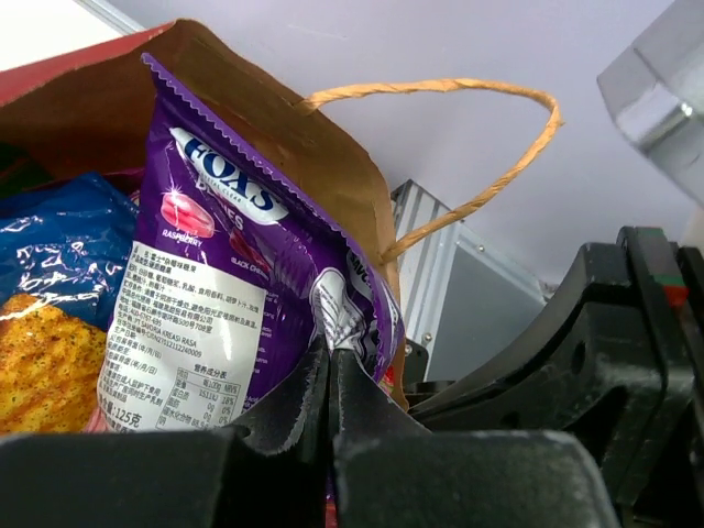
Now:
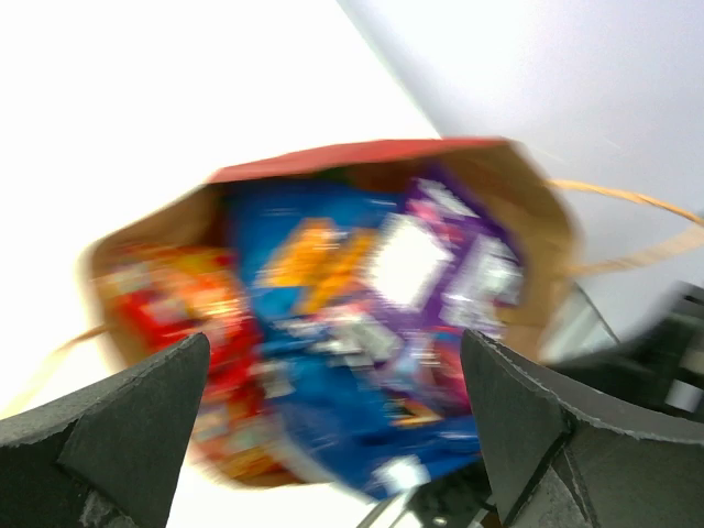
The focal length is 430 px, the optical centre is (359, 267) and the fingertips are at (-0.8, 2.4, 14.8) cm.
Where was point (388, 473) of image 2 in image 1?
out of view
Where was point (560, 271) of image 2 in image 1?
[389, 250]
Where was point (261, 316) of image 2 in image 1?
out of view
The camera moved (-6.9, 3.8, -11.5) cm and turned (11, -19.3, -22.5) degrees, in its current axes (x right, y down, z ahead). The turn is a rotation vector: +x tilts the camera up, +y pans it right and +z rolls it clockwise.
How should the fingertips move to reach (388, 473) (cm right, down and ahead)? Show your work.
Same point in image 1: out of view, so can't triangulate
Estimated depth ≈ 22.1 cm
Right of the camera = (x − centre x) × depth ÷ focal length = (388 − 359) × 22.1 ÷ 430 = 1.5 cm
Down from the camera = (y − centre y) × depth ÷ focal length = (473 − 267) × 22.1 ÷ 430 = 10.6 cm
From the fingertips = (right, down, depth) − fingertips = (1.5, 10.6, 22.1) − (-0.8, 2.4, 14.8) = (2.3, 8.2, 7.3) cm
Between the fingers? no
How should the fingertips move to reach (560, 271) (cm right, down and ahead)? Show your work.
Same point in image 1: (389, 250)
Lens distortion: small
Without the rotation = (389, 250) rotated by (-11, 19.3, 22.5) degrees = (530, 378)
Shift in y = 378 − 271 = 107 px
Pixels from centre = 378 − 267 = 111 px
Depth = (focal length × move down − pixels from centre × move ahead) ÷ shift = (430 × 3.8 − 111 × (-11.5)) ÷ 107 = (1634 − (-1276.5)) ÷ 107 = 2910.5 ÷ 107 = 27.2 cm
Right of the camera = (x − centre x) × depth ÷ focal length = (560 − 359) × 27.2 ÷ 430 = 12.7 cm
Down from the camera = (y − centre y) × depth ÷ focal length = (271 − 267) × 27.2 ÷ 430 = 0.3 cm
From the fingertips = (right, down, depth) − fingertips = (12.7, 0.3, 27.2) − (-0.8, 2.4, 14.8) = (13.5, -2.1, 12.4) cm
Between the fingers? no
